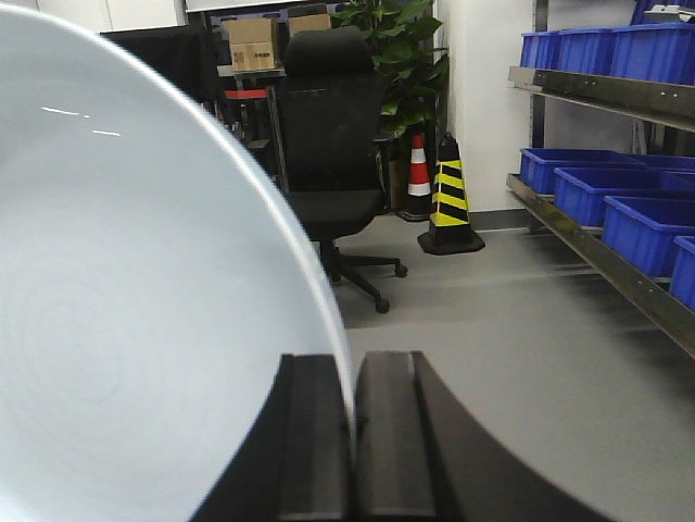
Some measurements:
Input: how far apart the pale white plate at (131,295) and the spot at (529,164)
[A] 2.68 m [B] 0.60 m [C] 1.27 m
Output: A
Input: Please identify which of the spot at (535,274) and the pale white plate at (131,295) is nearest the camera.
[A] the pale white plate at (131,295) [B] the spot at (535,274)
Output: A
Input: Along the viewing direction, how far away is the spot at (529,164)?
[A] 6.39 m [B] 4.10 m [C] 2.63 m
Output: C
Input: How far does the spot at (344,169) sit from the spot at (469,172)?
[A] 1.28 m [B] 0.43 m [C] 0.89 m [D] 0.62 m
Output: C
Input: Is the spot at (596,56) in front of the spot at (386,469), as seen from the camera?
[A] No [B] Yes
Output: A
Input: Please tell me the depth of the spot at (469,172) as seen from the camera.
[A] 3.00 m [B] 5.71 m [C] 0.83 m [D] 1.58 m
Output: A
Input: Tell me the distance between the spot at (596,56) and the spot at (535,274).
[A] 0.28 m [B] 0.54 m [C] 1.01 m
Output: C
